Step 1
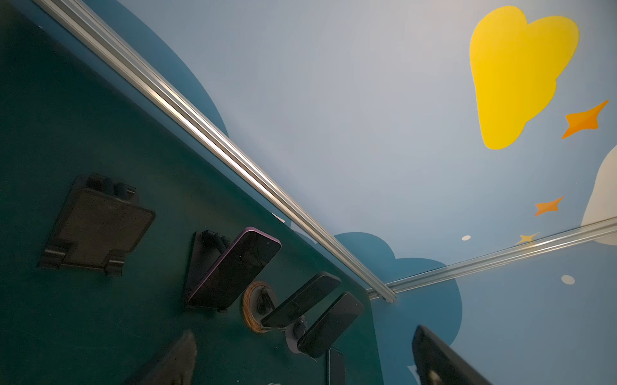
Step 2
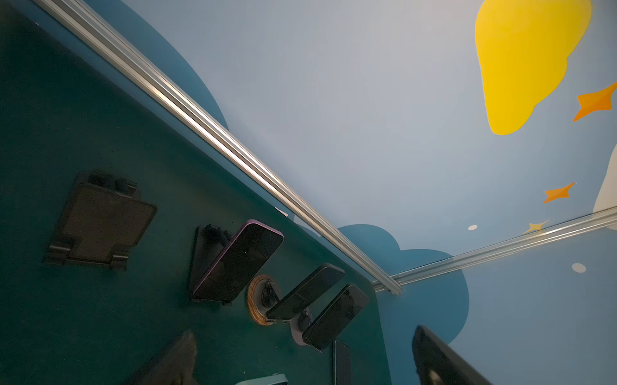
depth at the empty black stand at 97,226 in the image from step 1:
22 cm
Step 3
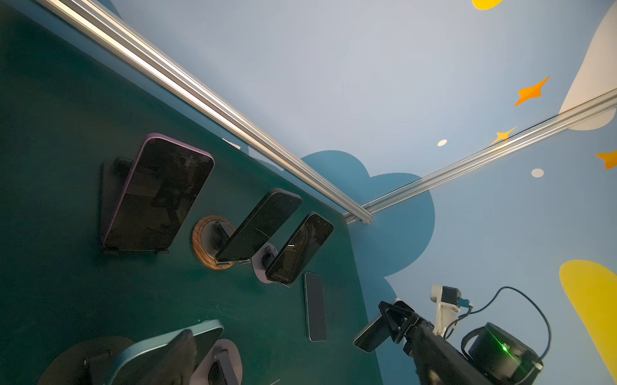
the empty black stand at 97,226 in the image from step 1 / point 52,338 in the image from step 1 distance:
11 cm
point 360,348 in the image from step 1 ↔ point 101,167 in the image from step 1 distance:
76 cm
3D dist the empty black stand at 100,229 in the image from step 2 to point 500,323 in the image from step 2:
97 cm
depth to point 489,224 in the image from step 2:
66 cm
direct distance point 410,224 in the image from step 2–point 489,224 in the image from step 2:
24 cm
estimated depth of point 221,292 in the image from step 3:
36 cm
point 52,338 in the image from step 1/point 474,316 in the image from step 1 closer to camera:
Point 52,338 in the image from step 1
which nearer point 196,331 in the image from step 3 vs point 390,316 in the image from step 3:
Point 196,331 in the image from step 3
